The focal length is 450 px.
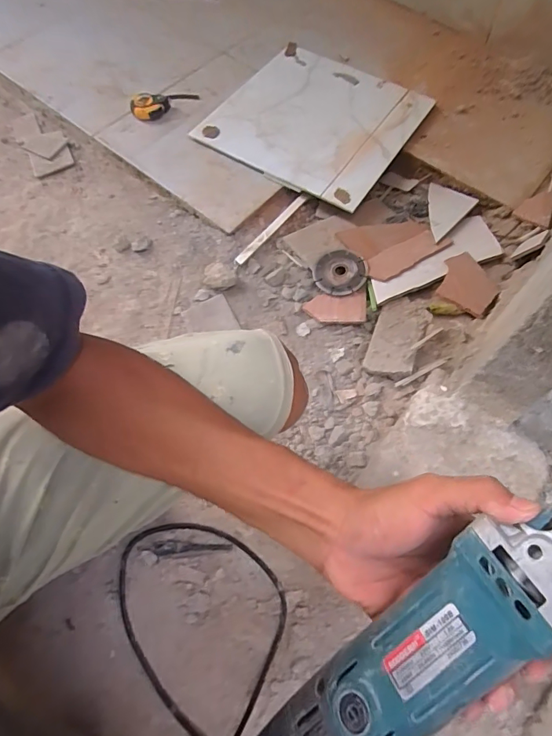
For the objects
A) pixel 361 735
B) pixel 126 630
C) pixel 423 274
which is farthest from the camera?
pixel 423 274

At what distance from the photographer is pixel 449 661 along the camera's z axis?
243mm

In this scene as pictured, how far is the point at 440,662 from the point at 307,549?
101mm

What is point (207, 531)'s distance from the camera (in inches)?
26.70

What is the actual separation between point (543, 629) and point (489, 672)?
0.04 meters

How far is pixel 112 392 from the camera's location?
34.5 cm

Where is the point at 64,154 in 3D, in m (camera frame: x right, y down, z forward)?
(-0.491, -0.500, 1.031)

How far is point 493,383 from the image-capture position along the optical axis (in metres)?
0.55

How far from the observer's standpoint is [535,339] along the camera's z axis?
436mm

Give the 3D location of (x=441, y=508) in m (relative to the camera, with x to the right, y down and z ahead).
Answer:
(0.098, 0.082, 0.270)

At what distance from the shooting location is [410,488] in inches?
11.23

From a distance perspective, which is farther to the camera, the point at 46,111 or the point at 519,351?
the point at 46,111

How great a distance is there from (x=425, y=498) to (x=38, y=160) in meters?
1.16

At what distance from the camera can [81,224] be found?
0.96m

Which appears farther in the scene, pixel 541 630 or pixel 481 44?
pixel 481 44

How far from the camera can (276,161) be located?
905 mm

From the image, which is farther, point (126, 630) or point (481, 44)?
point (481, 44)

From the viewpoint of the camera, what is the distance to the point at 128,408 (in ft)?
1.13

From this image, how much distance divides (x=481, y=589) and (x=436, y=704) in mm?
62

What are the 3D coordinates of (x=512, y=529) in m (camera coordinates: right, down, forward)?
(0.130, 0.087, 0.248)

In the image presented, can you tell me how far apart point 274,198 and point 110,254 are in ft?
1.15

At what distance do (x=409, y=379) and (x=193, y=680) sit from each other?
483mm

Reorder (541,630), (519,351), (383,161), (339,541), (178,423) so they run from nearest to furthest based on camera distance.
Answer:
(541,630) < (339,541) < (178,423) < (519,351) < (383,161)
